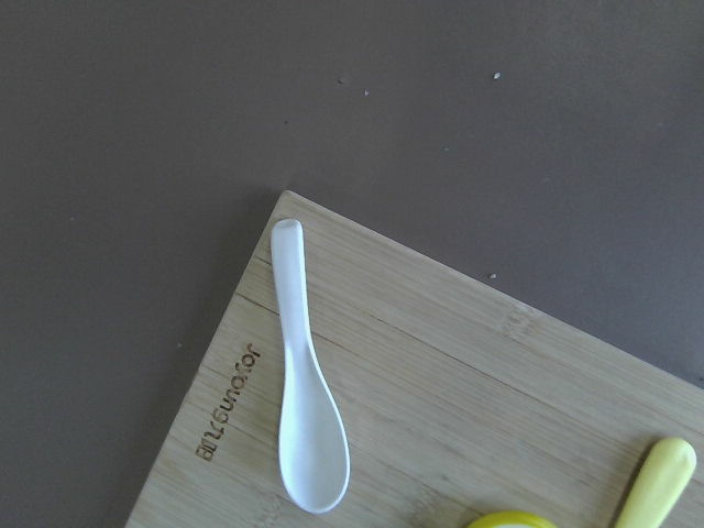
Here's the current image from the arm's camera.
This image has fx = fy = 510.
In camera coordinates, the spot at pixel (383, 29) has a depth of 11.3 inches.
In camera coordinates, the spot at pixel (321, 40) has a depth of 11.5 inches.
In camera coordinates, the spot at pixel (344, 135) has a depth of 11.5 inches.
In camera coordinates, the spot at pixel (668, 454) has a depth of 9.7 inches.
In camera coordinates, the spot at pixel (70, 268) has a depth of 12.2 inches.
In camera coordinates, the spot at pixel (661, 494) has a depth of 9.8 inches.
